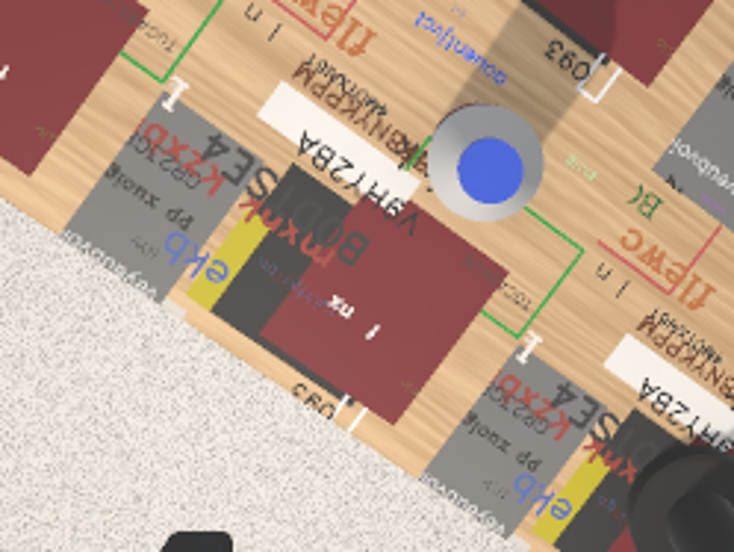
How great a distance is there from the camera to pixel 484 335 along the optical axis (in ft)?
1.85

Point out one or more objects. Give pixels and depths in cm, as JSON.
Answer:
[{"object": "bottle", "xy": [484, 160], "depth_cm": 39.4}]

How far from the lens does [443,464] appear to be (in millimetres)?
584

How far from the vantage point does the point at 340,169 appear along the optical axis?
21.67 inches

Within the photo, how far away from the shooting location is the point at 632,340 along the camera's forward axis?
557 mm

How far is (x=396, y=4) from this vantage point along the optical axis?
527 millimetres

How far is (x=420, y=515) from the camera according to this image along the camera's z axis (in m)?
1.48
